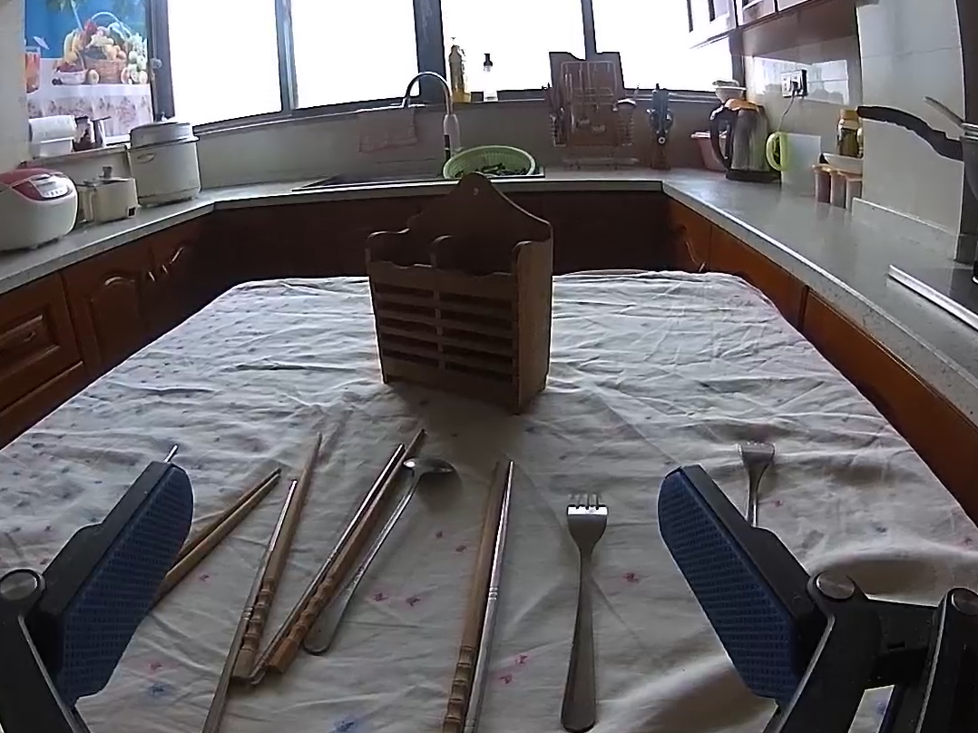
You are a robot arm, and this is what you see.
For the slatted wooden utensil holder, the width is 15.9cm.
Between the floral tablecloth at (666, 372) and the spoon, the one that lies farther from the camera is the floral tablecloth.
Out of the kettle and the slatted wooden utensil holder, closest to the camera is the slatted wooden utensil holder.
